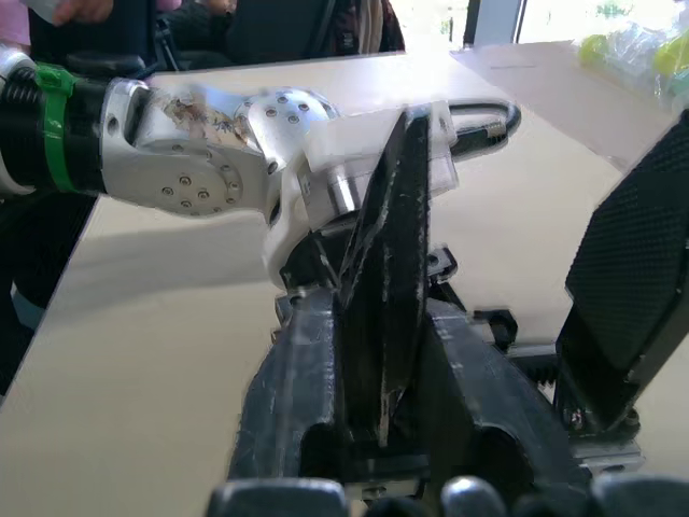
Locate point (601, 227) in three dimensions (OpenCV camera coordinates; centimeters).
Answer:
(5.5, -0.6, 9.2)

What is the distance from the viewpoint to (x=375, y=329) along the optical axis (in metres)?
0.080

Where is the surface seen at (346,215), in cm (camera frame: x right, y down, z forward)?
(0.0, -1.3, 13.5)

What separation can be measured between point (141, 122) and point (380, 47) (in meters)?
0.946

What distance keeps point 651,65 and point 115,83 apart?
20.62 inches

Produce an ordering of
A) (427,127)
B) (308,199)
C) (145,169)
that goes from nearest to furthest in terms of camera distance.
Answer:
(427,127), (308,199), (145,169)

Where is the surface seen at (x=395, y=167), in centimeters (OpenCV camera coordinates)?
(0.8, -1.5, 7.1)

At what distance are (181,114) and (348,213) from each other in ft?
0.399

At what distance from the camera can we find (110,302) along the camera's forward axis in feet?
0.746

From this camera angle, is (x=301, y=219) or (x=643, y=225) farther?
(x=301, y=219)

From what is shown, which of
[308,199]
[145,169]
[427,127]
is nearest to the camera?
[427,127]

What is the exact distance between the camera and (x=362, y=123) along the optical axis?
128 millimetres

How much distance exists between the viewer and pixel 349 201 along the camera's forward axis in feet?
0.428

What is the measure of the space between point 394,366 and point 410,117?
46 millimetres

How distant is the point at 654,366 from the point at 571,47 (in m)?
0.654

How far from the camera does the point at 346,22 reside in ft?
2.921

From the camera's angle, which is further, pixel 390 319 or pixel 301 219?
pixel 301 219

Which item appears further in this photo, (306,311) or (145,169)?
(145,169)

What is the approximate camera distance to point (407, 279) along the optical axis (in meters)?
0.076

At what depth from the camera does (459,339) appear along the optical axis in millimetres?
75

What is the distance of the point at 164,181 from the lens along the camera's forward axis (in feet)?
0.666

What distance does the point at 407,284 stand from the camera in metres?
0.076

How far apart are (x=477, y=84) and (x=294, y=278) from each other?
0.409m
